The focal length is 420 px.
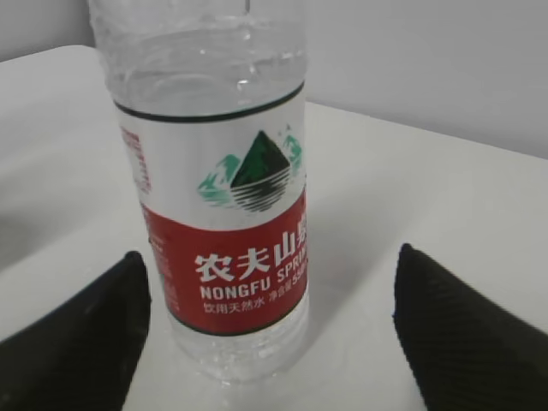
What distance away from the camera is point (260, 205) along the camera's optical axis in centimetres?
13.5

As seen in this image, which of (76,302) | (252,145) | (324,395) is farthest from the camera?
(324,395)

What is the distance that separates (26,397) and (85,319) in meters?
0.022

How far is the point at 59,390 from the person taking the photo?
72 millimetres

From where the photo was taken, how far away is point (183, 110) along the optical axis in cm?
11.6

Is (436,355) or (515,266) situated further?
(515,266)

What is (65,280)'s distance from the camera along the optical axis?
0.799 feet

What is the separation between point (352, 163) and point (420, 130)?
8.6 centimetres

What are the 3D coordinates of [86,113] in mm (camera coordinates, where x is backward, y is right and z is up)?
(-465, -209, 84)

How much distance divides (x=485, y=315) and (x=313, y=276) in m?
0.153

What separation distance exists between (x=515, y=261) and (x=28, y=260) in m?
0.285

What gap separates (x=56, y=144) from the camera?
403 millimetres

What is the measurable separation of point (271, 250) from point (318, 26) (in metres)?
0.343

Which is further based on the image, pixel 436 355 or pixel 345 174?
pixel 345 174

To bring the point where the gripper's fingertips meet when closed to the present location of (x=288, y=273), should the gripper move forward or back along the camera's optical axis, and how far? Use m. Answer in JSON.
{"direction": "forward", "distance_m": 0.037}

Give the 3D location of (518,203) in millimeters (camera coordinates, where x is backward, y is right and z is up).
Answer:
(-279, 160, -9)

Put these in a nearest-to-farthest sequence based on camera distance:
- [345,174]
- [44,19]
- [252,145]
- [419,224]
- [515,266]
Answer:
1. [252,145]
2. [515,266]
3. [419,224]
4. [345,174]
5. [44,19]

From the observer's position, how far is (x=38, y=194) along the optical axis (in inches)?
12.84

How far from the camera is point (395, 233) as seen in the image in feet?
0.855

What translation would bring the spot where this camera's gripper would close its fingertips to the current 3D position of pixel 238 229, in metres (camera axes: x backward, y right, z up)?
(-0.015, -0.011, 0.012)

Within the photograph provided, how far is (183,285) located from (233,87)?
0.076 m

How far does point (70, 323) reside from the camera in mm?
82

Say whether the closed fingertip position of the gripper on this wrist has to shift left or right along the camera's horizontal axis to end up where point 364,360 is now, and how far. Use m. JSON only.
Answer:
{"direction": "right", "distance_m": 0.040}

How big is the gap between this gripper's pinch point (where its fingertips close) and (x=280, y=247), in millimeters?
28

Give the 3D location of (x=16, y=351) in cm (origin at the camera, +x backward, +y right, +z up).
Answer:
(-7.3, -4.5, -2.8)

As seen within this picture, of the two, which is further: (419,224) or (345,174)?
(345,174)

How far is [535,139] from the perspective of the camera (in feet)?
1.143
